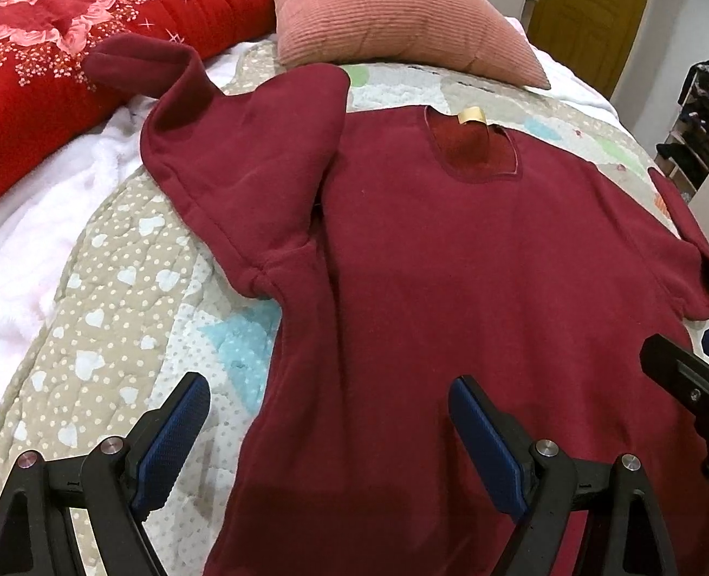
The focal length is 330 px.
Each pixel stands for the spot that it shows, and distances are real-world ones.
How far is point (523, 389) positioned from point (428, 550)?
82 millimetres

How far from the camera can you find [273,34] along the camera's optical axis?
45.1 centimetres

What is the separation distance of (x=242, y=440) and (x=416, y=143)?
22.5cm

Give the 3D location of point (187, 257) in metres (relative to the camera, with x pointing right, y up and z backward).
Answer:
(-0.094, 0.018, -0.171)

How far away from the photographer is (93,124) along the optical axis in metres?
0.239

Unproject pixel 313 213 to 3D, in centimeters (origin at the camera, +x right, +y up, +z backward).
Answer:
(-2.0, 3.8, -16.7)

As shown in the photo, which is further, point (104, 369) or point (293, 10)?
point (293, 10)

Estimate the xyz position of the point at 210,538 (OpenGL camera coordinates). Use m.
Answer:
(-0.054, -0.099, -0.095)

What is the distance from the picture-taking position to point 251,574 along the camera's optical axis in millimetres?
81

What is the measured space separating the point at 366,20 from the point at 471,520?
0.433 m

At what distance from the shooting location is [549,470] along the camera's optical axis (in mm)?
63

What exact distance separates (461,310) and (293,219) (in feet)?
0.299

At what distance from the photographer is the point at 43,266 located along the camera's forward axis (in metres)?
0.153

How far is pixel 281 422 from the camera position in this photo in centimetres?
11.3

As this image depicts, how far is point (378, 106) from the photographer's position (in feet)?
0.979

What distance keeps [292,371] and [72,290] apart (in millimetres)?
143

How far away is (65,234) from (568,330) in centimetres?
33.3

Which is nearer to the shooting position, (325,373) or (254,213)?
(325,373)

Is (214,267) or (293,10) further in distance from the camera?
(293,10)

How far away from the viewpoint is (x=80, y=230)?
171 millimetres

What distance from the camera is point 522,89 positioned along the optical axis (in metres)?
0.415

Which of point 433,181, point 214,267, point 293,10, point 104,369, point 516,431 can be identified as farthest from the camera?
point 293,10

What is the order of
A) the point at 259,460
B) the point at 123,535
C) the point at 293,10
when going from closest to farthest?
1. the point at 123,535
2. the point at 259,460
3. the point at 293,10
